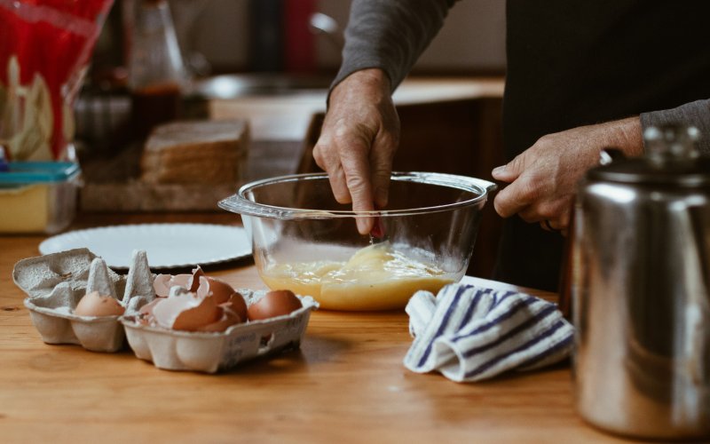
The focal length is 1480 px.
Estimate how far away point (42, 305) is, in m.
1.279
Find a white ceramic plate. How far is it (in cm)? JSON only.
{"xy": [158, 243], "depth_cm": 174.0}
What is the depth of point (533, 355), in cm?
119.5
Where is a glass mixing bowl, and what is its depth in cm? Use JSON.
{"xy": [352, 257], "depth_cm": 144.1}
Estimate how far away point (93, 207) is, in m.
2.048
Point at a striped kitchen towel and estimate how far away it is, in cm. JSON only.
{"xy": [484, 333], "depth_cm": 118.0}
